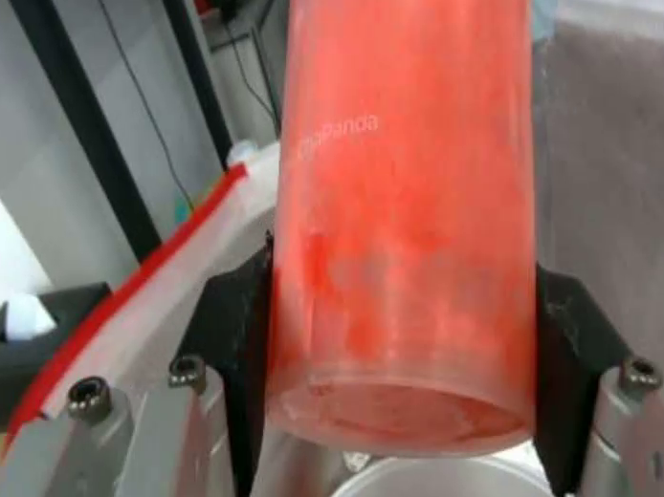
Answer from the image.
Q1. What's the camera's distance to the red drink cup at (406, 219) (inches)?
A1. 3.5 inches.

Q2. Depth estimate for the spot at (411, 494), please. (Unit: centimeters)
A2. 35.1 centimeters.

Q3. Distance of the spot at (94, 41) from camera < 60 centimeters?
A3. No.

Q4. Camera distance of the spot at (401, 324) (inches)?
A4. 3.4 inches.

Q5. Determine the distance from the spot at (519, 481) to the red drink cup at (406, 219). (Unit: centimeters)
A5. 28.2 centimeters.

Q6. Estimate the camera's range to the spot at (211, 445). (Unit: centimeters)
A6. 8.0 centimeters.

